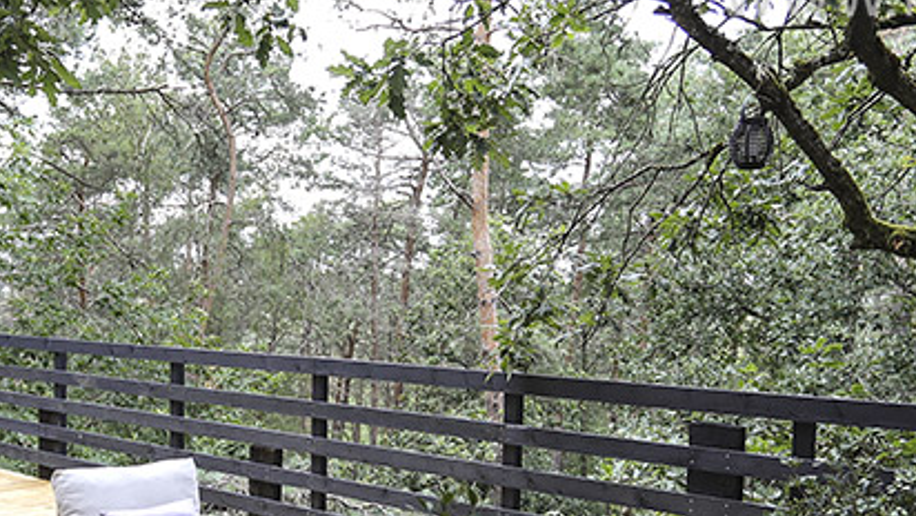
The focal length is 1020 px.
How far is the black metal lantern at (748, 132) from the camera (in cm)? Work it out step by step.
Edge pixels: (751, 103), (751, 170)
Actual size ≈ 23.6 cm
Apparent size = 170 - 103 = 67 px
Depth = focal length × actual size / apparent size = 1020 × 23.6 / 67 = 359.3 cm
